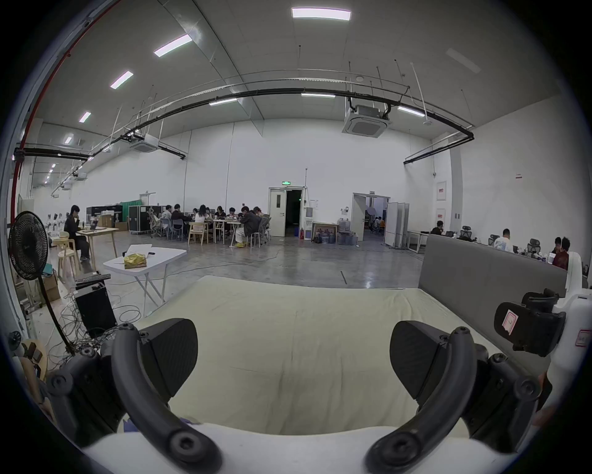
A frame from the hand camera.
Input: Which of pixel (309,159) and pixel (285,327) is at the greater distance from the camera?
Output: pixel (309,159)
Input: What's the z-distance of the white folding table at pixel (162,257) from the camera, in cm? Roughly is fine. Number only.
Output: 101
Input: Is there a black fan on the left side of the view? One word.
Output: Yes
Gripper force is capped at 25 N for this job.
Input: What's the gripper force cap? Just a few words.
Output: 25 N
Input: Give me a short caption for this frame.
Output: Robot's view of a large indoor workspace
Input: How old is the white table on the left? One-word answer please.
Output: Unknown
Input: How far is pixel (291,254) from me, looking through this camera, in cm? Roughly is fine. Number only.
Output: 464
